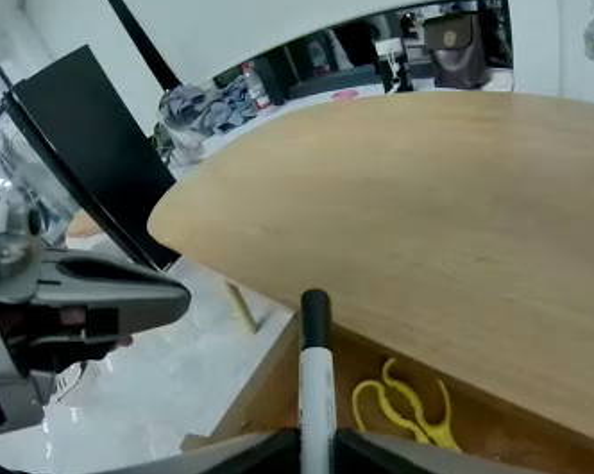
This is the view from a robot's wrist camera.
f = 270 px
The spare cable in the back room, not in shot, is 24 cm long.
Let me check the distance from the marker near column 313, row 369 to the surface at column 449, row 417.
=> 15.5cm.
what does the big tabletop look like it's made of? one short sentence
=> It looks like light-coloured wood.
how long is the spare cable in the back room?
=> 24 cm
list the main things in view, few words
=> table, open drawer, marker, yellow-handled tool, gripper, bottle, crumpled cloth, dark pouch
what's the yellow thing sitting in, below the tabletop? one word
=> Drawer
